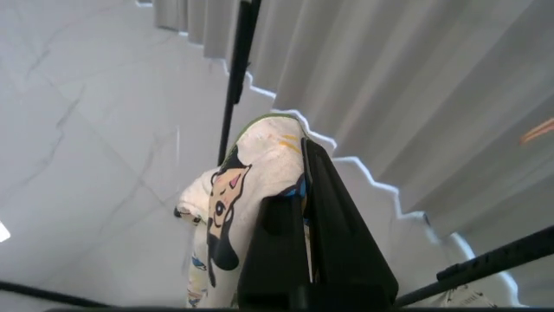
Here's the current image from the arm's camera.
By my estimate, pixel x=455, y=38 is 0.889 meters from the camera.
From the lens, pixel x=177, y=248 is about 0.970 meters away.
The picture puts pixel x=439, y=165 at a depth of 1.121 meters.
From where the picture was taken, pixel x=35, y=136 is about 1.078 meters away.
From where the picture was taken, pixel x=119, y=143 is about 1.163 meters away.
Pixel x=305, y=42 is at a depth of 1.238 meters.
